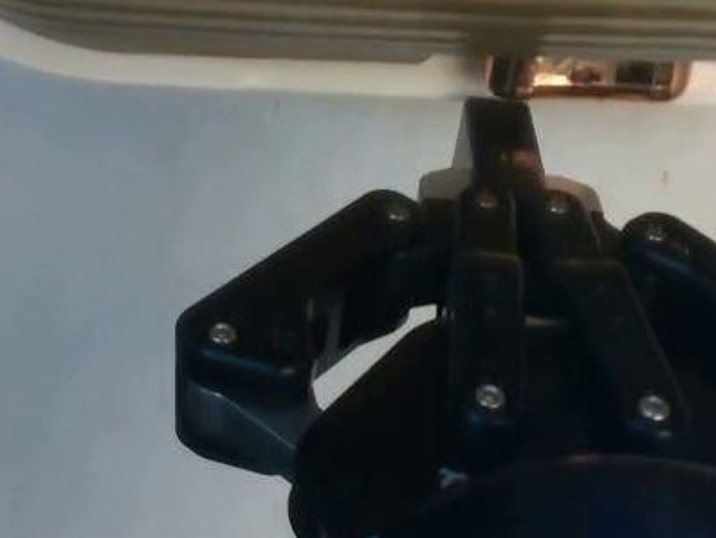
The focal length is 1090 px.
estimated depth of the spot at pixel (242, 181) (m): 0.410
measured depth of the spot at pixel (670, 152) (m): 0.407
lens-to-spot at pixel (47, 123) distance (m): 0.401
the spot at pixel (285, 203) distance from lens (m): 0.413
